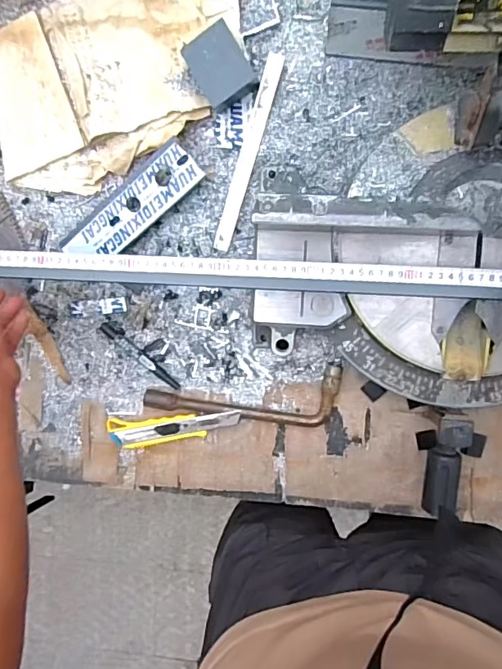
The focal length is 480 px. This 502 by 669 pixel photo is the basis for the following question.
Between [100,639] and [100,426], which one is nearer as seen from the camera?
[100,426]

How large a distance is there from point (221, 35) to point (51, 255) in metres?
0.321

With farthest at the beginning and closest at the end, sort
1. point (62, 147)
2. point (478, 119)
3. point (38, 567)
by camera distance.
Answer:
1. point (38, 567)
2. point (62, 147)
3. point (478, 119)

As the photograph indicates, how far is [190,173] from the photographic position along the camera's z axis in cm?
58.8

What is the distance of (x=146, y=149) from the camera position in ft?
1.972

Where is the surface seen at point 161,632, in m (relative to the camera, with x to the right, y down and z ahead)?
(-0.271, 0.901, 1.442)

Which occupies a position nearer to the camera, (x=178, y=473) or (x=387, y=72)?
(x=387, y=72)

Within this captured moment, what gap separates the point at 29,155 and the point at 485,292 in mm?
597

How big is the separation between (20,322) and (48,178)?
0.212 metres

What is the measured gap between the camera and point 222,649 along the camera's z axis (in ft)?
1.673

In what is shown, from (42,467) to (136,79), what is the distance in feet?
1.748

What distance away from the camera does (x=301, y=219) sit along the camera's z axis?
462 millimetres

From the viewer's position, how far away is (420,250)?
0.512 metres

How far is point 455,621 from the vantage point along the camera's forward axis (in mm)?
492

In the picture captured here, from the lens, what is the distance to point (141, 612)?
1.450 m

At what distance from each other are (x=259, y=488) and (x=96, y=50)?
1.982 ft

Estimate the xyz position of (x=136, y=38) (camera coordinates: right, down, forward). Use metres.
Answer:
(-0.140, -0.365, 0.587)

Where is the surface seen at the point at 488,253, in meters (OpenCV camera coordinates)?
(0.251, -0.086, 0.505)

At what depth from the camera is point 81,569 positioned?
1462 millimetres

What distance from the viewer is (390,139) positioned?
19.73 inches

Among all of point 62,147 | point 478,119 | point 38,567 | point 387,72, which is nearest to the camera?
point 478,119

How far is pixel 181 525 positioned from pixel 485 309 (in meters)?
1.176

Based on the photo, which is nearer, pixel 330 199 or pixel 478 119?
pixel 478 119
